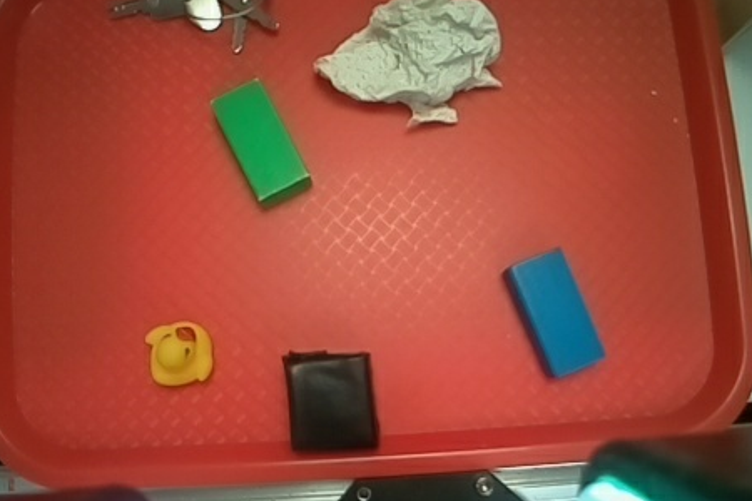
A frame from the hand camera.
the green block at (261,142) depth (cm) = 29.4
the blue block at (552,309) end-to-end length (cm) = 6.5
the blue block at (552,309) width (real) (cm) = 3.6
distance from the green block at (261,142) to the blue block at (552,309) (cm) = 17.9
